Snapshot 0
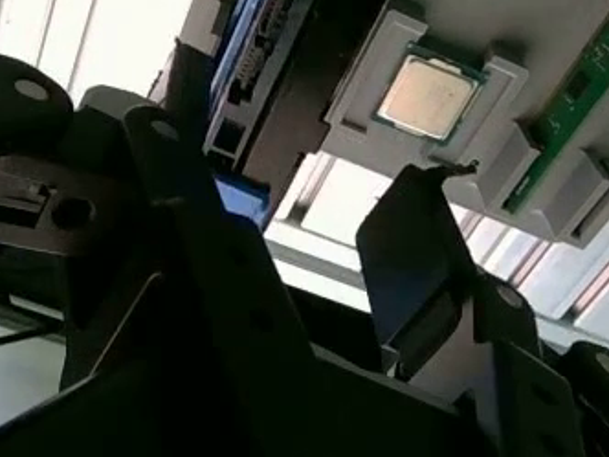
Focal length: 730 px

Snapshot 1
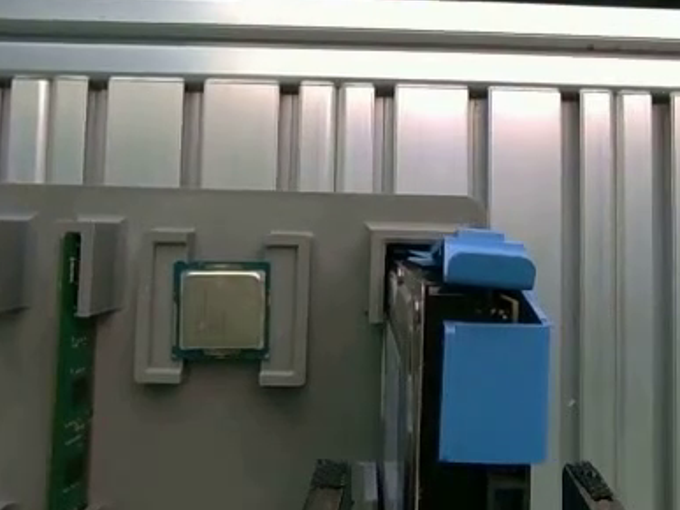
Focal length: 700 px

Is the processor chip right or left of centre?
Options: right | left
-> left
